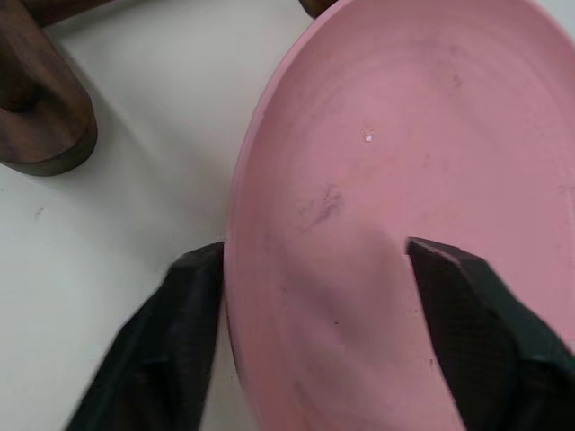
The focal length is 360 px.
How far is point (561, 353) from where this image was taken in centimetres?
6.1

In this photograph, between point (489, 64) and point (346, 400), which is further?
point (489, 64)

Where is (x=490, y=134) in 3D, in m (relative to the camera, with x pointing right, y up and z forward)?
(0.088, 0.035, 0.150)

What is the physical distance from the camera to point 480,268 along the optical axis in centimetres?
7.6

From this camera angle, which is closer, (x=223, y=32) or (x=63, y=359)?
(x=63, y=359)

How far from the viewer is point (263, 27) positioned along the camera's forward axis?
5.07 inches

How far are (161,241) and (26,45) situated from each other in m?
0.067

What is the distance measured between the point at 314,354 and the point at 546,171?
0.441 ft

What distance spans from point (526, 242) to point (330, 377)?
0.105m

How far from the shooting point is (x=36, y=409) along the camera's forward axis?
3.75 inches

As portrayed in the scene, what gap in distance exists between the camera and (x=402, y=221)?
126 mm

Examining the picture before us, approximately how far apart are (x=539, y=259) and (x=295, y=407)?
123 millimetres

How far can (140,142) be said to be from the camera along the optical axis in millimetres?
114

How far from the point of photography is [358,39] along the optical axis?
115 millimetres

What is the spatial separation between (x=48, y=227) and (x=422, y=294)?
107mm

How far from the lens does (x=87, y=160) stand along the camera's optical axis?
0.109 metres

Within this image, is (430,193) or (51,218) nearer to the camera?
(51,218)

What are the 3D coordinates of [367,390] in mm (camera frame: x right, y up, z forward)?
(27, -56, 113)

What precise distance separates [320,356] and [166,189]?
0.234 feet

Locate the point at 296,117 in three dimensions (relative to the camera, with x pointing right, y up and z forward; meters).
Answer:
(0.004, 0.031, 0.110)

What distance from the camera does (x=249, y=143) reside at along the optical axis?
4.10 inches
